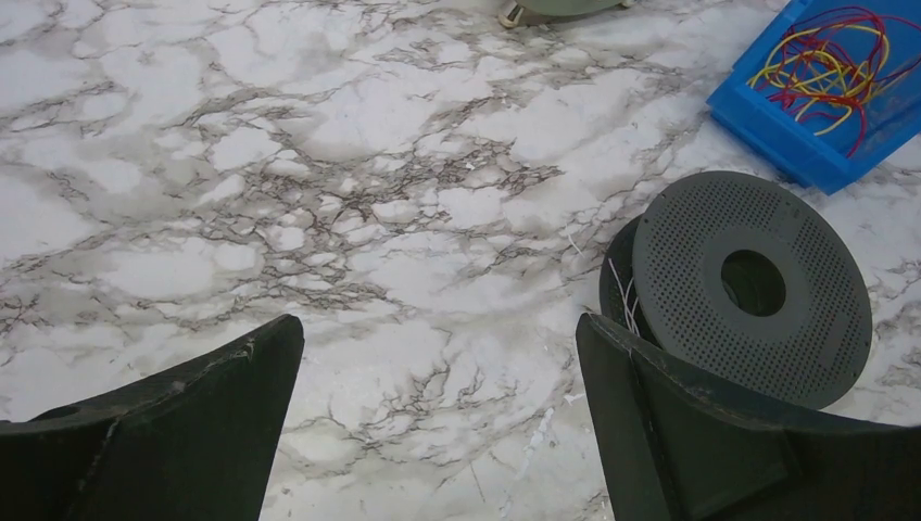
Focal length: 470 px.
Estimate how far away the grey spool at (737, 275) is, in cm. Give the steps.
True span ≈ 19.7 cm
Edges: (637, 231), (870, 334)
Span in the image = √((870 − 637)² + (334 − 231)²) = 255 px
Distance from the camera = focal length × true span ÷ span in the image = 470 × 19.7 ÷ 255 = 36.3 cm
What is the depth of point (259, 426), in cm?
11.5
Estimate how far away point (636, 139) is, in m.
0.48
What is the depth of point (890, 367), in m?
0.43
